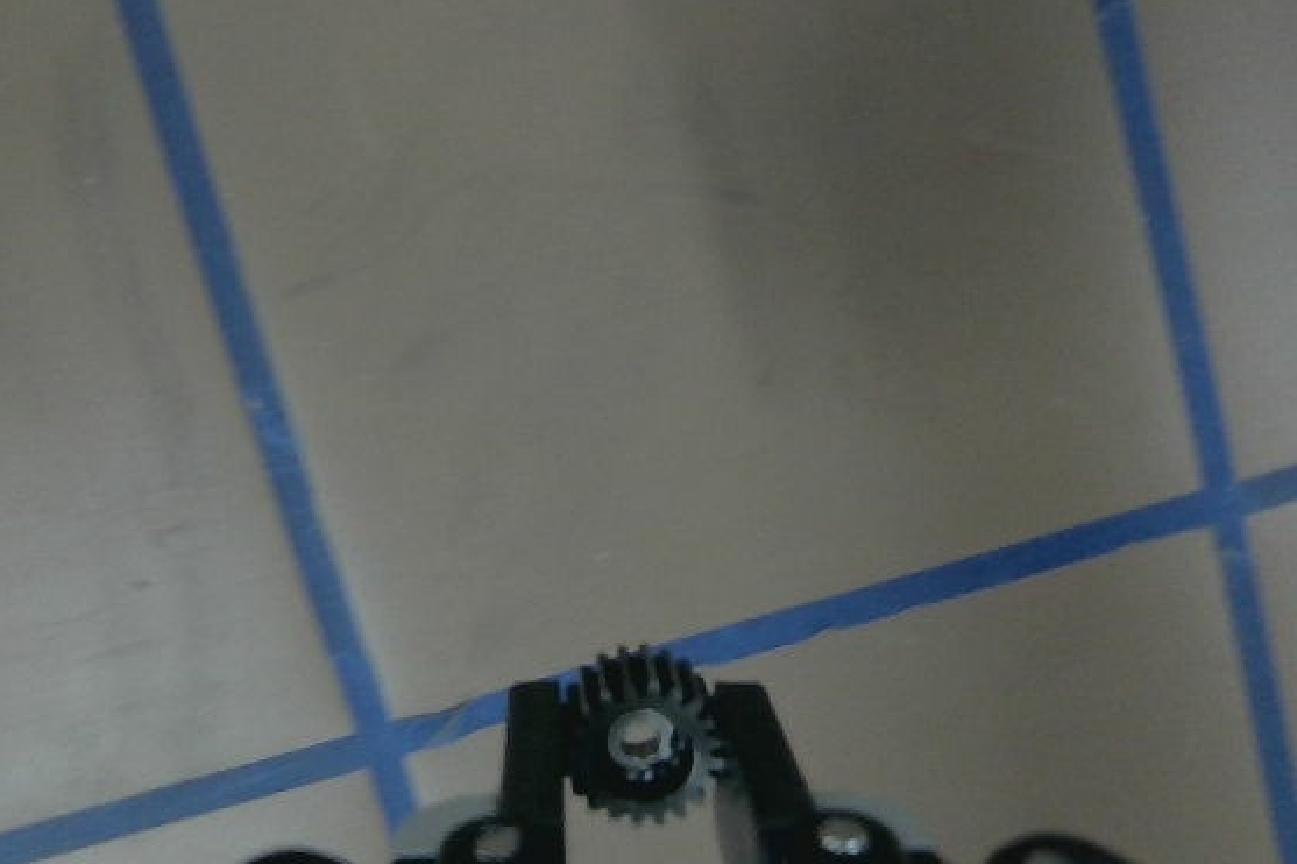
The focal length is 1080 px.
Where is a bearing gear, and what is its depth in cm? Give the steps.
Location: (648, 751)
Edges: (639, 647), (650, 817)
Span in the image = sqrt((650 - 639)^2 + (817 - 647)^2) = 170 px
Actual span ≈ 2.2 cm
Depth = focal length * actual span / span in the image = 1080 * 2.2 / 170 = 14.0 cm
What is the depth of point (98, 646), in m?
0.277
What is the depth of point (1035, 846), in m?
0.109
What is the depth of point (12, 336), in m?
0.267
